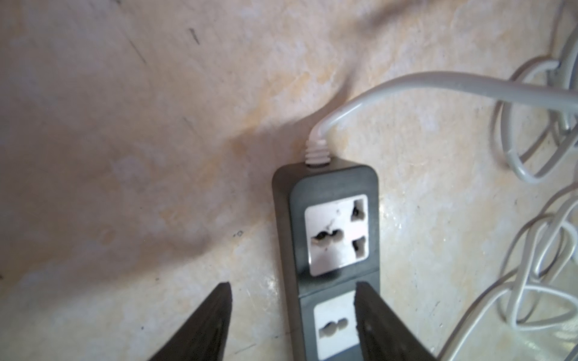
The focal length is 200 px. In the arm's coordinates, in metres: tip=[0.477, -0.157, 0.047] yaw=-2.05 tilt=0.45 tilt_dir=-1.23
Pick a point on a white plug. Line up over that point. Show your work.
White plug: at (336, 221)
Going straight down, the gripper lands at: (290, 290)
Offset right in the image ≈ 0.022 m
Offset up in the image ≈ 0.031 m
Image right, in the arm's axes = (cos(yaw), sin(yaw)) = (cos(-2.05), sin(-2.05)) = (-0.461, -0.887)
Image up, in the arm's axes = (-sin(yaw), cos(yaw)) = (0.887, -0.461)
Move = offset right · image right + offset up · image up = 0.022 · (-0.461, -0.887) + 0.031 · (0.887, -0.461) = (0.017, -0.034) m
New position = tip + move = (0.477, -0.157) + (0.017, -0.034) = (0.494, -0.191) m
Distance to move = √(0.017² + (-0.034)²) = 0.038 m
Lined up before the move (within 0.02 m)? 0.038 ≥ 0.02, so no
